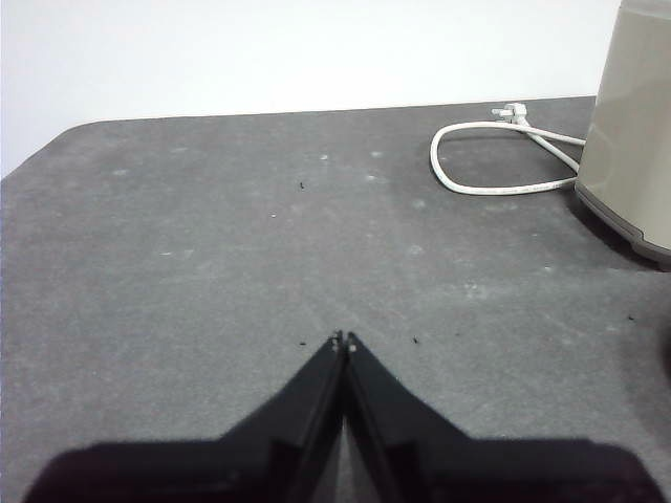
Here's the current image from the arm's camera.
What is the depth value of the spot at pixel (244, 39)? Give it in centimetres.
68.7 centimetres
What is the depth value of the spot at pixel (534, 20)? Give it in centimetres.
71.2 centimetres
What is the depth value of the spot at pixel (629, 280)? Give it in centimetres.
35.0 centimetres
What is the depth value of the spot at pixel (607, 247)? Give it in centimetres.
38.8 centimetres
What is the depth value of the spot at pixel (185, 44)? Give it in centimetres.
68.2 centimetres
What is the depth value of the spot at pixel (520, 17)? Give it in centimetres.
70.9 centimetres
